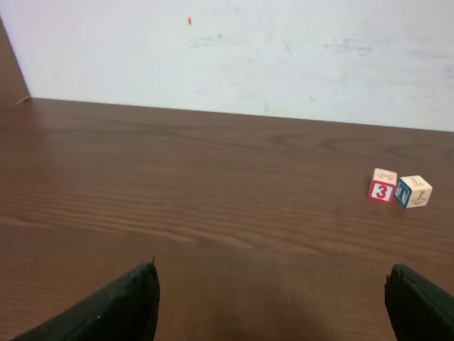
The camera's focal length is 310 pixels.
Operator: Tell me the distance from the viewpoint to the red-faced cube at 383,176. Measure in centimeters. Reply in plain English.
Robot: The camera sees the red-faced cube at 383,176 at a depth of 39.4 cm.
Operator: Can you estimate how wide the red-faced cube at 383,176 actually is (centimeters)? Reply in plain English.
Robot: From the image, the width of the red-faced cube at 383,176 is estimated at 2.8 cm.
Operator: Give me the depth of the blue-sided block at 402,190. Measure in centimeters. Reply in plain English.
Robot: The distance between the camera and the blue-sided block at 402,190 comes out to 39.0 cm.
